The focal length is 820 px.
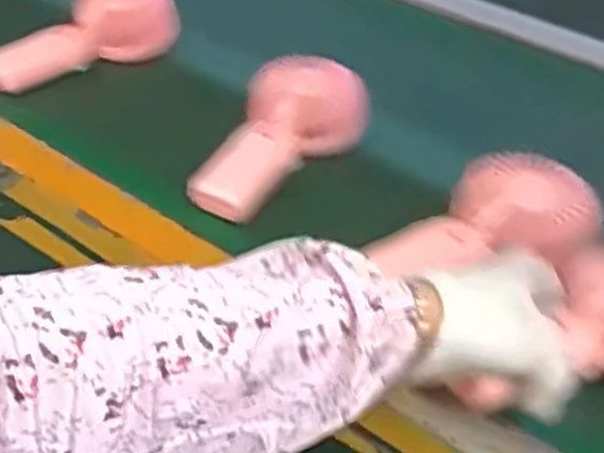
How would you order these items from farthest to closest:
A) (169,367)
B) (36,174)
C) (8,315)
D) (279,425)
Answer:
1. (36,174)
2. (279,425)
3. (169,367)
4. (8,315)

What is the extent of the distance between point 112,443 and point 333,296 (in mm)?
128

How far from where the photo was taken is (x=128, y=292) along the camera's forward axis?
36.0 centimetres

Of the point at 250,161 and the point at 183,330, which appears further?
the point at 250,161

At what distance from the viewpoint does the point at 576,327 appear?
52.7 cm

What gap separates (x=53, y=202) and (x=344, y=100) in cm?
24.5

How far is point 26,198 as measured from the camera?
0.602 metres

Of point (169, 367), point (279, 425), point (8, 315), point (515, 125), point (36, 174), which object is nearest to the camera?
point (8, 315)

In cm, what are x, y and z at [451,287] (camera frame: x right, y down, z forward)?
(7.5, 3.1, 44.5)

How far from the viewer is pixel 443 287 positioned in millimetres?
444

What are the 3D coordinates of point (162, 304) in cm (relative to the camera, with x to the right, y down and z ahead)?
(-6.4, 3.6, 36.5)

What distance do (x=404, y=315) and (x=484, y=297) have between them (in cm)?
4.8

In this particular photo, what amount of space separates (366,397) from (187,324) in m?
0.106

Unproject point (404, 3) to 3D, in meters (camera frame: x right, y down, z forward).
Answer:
(0.099, -0.225, 0.851)

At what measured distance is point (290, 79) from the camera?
2.224ft

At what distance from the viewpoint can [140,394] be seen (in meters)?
0.357

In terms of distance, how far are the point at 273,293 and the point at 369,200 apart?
34.9 centimetres

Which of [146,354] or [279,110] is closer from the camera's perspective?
[146,354]

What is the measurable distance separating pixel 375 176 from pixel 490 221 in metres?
0.146

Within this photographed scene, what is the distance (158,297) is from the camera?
1.205 ft

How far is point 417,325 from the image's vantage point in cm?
42.8

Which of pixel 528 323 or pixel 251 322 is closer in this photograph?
pixel 251 322

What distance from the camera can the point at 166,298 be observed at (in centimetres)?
36.8
